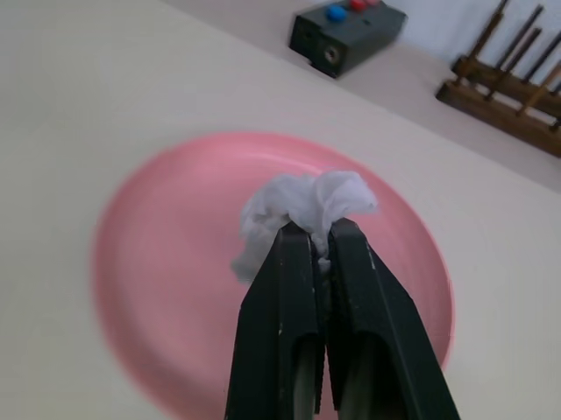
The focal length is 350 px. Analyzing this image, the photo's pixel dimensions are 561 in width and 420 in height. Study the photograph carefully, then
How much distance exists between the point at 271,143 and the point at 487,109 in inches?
11.34

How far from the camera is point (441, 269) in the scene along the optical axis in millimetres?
209

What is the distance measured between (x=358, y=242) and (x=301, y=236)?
0.040 feet

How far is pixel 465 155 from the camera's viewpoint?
0.35 meters

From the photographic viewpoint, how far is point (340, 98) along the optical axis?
377 millimetres

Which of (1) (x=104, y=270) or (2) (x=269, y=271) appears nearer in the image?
(2) (x=269, y=271)

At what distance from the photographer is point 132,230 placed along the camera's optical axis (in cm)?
19.5

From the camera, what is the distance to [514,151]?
37.9 centimetres

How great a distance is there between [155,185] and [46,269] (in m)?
0.07

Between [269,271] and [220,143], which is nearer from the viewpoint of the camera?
[269,271]

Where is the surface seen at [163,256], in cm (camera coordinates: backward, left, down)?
(-19.6, 6.6, 2.8)

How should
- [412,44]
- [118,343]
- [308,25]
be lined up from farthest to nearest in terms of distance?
[412,44] > [308,25] > [118,343]

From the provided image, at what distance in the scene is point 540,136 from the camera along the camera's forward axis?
388 millimetres

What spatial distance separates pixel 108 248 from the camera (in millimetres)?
178

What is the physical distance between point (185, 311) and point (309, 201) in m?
0.12

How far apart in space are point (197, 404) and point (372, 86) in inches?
15.03

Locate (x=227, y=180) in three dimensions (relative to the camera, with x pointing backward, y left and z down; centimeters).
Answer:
(-24.4, 3.6, -1.9)

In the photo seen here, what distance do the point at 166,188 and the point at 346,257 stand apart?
0.17 meters

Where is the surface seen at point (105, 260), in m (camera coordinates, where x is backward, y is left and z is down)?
(-0.174, 0.088, 0.027)

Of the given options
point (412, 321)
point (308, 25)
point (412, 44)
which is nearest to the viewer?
point (412, 321)

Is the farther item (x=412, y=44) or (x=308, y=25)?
(x=412, y=44)

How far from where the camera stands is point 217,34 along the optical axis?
41.9 cm

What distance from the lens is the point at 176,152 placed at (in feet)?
0.74
